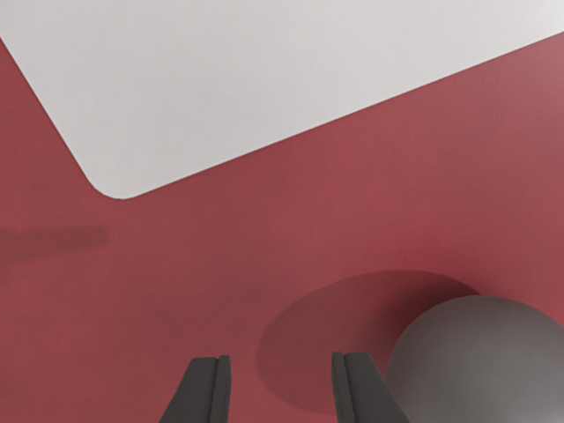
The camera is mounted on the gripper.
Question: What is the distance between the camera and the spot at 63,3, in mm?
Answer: roughly 131 mm

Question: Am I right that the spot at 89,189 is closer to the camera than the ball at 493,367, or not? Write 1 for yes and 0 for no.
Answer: 0

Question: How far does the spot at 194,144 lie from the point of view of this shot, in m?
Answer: roughly 0.149 m

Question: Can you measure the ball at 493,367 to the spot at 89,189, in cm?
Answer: roughly 13.2 cm

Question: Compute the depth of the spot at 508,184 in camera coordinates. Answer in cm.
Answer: roughly 15.9 cm

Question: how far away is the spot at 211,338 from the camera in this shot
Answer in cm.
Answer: roughly 18.4 cm

